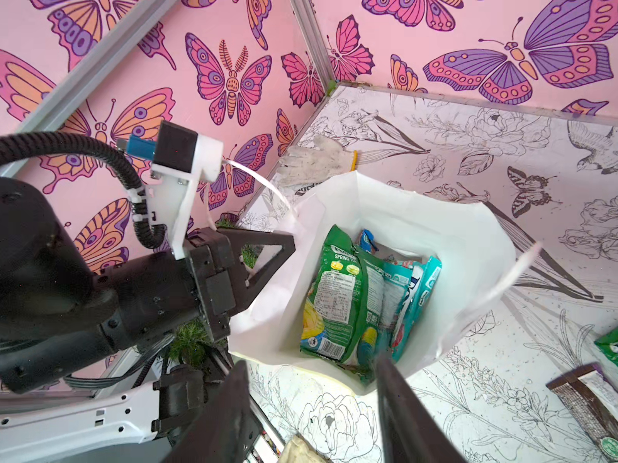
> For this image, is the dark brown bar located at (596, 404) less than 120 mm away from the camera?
nope
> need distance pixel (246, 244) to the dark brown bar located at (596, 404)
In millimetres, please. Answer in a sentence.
distance from pixel (246, 244) to the dark brown bar located at (596, 404) is roughly 429 mm
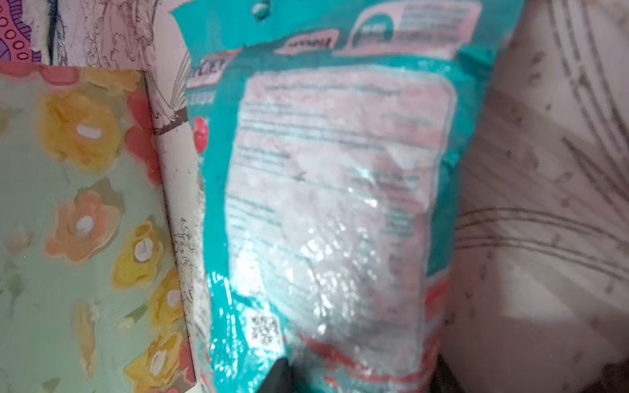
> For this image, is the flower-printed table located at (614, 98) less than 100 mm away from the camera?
yep
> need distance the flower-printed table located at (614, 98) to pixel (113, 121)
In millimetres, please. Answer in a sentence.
distance from the flower-printed table located at (614, 98) to pixel (113, 121) is roughly 220 mm
